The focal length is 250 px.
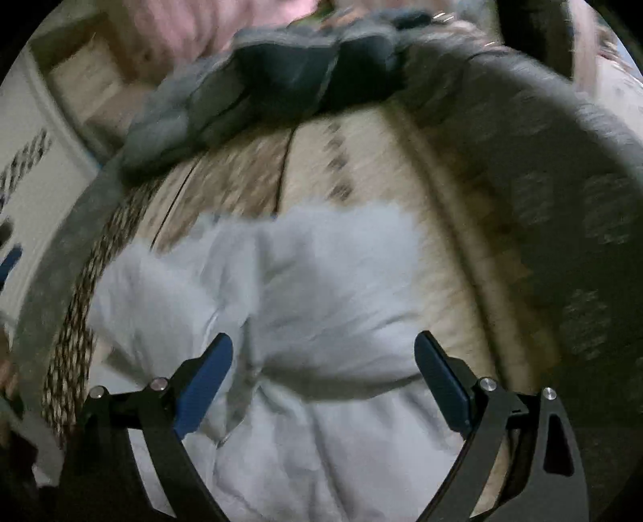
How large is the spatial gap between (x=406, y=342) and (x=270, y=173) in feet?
1.686

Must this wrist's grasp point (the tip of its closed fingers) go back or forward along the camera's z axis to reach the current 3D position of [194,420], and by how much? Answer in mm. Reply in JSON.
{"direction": "back", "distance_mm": 62}

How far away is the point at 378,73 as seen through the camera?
1.895 feet

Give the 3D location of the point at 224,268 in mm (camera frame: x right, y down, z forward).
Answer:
(-112, 5, 270)

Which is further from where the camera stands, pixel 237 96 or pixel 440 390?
pixel 237 96

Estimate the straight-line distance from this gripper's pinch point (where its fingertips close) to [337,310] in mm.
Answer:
84

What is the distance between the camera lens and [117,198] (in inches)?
37.03

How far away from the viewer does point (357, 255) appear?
9.57 inches

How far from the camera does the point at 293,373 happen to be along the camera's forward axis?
22.5 cm

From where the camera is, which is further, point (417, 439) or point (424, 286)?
point (424, 286)

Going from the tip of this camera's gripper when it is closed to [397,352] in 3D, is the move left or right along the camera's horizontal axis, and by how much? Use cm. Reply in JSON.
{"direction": "right", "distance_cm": 6.7}

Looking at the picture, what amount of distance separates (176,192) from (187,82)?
25.56 inches

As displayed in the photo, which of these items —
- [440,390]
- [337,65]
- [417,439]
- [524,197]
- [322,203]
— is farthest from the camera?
[337,65]

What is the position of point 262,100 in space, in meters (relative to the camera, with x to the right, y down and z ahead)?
(-0.205, -0.574, 0.709)

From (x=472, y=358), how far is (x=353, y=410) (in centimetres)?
15.0

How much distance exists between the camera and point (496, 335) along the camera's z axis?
0.230 metres

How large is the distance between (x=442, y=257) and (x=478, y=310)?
0.094 m

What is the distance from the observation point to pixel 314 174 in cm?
52.4

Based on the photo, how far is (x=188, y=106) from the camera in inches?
32.08

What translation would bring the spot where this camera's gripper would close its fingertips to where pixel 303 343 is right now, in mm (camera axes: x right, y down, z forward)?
(-17, 35, 84)

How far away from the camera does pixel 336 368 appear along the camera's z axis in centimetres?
20.3

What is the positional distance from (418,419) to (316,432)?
98mm

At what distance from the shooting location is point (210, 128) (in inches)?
32.02

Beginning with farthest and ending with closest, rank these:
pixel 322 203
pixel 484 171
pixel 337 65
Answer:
pixel 337 65, pixel 322 203, pixel 484 171

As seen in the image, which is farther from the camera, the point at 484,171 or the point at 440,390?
the point at 484,171

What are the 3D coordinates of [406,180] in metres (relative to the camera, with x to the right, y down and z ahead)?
(0.158, -0.155, 0.421)

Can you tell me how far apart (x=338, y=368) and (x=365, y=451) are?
0.083 m
